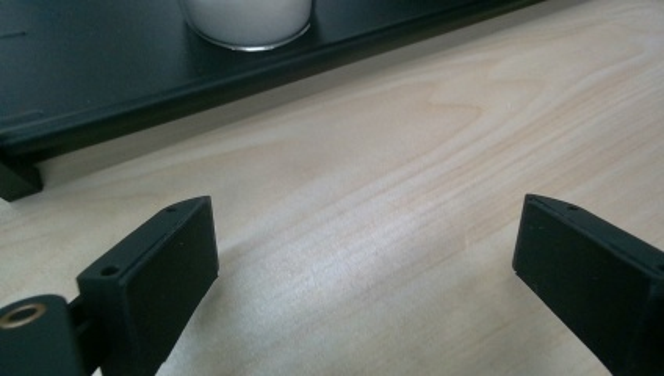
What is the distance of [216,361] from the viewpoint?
3.50 inches

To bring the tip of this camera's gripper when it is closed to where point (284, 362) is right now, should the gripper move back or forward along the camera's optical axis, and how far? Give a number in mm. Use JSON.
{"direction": "back", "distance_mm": 22}

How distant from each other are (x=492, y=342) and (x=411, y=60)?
12.3cm

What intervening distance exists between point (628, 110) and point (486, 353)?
13.7cm

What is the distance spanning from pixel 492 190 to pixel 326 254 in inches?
2.63

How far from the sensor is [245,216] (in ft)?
0.37

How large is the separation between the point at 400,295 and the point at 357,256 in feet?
0.06

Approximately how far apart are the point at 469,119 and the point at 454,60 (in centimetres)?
3.8

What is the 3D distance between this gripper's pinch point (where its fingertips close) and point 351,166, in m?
0.02

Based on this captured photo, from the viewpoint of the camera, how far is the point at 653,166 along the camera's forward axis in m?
0.14

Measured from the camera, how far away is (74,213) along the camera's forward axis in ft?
0.35

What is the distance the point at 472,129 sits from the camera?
0.464 feet

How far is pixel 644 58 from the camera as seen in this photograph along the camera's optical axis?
17.7 centimetres

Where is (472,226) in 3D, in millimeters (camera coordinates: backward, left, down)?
(-117, -48, 13)

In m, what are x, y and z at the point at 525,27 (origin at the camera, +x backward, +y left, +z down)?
(-0.184, -0.106, -0.088)

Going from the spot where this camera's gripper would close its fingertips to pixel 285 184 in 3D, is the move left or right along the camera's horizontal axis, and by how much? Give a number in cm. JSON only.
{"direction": "left", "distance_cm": 2.6}

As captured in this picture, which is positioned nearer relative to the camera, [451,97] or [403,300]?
[403,300]

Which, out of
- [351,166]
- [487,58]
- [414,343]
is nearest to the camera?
[414,343]

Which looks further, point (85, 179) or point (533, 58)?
point (533, 58)

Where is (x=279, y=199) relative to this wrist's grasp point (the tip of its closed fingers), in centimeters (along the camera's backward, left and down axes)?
(-0.2, 2.7, -0.4)

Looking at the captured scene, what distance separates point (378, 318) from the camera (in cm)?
9.9

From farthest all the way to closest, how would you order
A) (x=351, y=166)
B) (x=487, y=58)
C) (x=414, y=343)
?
(x=487, y=58)
(x=351, y=166)
(x=414, y=343)

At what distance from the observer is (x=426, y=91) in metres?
0.15

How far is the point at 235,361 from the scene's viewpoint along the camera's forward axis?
89 mm

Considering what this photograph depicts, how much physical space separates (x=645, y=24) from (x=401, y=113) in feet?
0.57

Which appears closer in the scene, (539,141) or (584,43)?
(539,141)

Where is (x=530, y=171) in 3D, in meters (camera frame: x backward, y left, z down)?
(-0.131, -0.077, -0.007)
